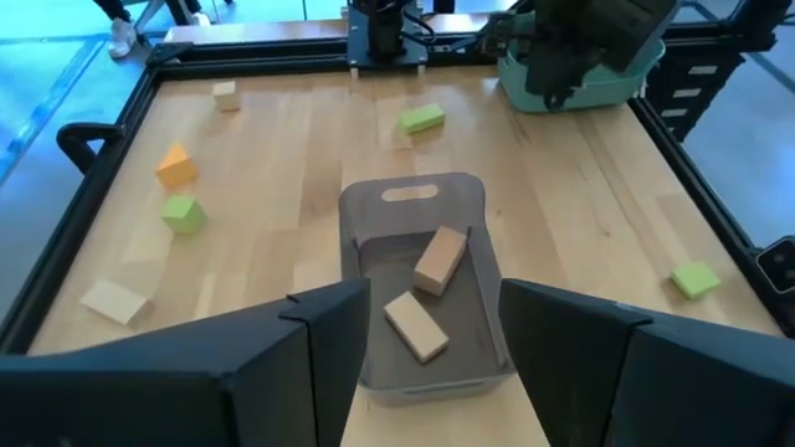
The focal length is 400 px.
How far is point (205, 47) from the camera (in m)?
0.679
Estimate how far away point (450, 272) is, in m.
0.399
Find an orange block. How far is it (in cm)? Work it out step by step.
Pixel: (178, 171)
Edges: (158, 178), (189, 157)
Span in pixels = √((189 − 158)² + (178 − 157)²) = 37 px
Actual span ≈ 4.5 cm
Distance from the camera = focal length × actual span / span in pixels = 400 × 4.5 / 37 = 48.6 cm
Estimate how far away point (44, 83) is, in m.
2.246
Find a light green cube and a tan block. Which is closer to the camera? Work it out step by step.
Light green cube: at (420, 118), depth ≈ 56.0 cm
Tan block: at (420, 333), depth ≈ 36.3 cm
Compare the depths: 36.3 < 56.0
Answer: tan block
